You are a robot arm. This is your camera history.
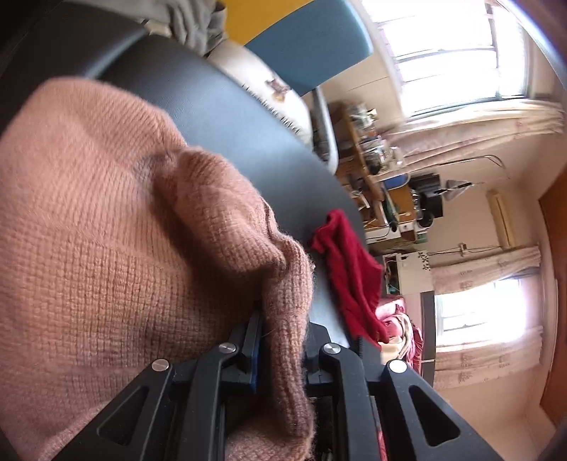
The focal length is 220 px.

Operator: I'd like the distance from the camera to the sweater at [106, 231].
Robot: 9.0 centimeters
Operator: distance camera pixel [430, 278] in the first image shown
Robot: 223.1 centimeters
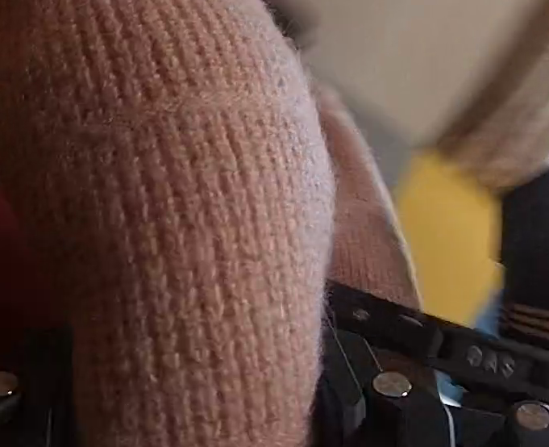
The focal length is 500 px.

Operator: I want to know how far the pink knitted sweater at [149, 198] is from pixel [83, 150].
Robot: 1.3 centimeters
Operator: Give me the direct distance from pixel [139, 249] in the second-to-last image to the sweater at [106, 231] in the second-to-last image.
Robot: 2.2 centimeters
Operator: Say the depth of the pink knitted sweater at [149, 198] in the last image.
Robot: 7.2 centimeters
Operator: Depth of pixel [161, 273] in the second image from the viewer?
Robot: 7.3 centimeters
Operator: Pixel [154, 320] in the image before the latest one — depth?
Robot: 10.1 centimeters
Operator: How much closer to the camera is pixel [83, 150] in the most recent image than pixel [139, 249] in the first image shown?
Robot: 3.3 centimeters
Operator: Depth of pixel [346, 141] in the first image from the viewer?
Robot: 118.4 centimeters
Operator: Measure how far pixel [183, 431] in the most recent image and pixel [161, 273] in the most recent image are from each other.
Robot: 2.6 centimeters
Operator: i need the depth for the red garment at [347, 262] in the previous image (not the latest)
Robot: 44.6 centimeters
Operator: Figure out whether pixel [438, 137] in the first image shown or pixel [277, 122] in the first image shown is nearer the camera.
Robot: Pixel [277, 122] in the first image shown
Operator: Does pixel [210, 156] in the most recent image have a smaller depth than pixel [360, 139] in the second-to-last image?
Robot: Yes
